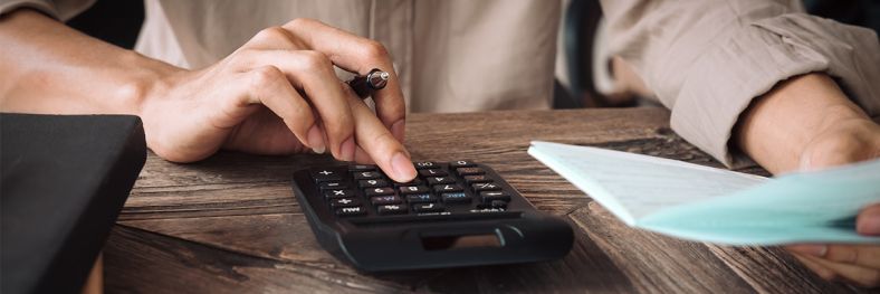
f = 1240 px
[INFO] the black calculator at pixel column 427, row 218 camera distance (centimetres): 58.2
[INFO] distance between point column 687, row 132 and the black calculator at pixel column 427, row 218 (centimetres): 28.7
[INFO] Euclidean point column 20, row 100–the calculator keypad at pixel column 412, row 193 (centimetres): 28.1
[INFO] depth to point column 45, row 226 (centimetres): 50.1
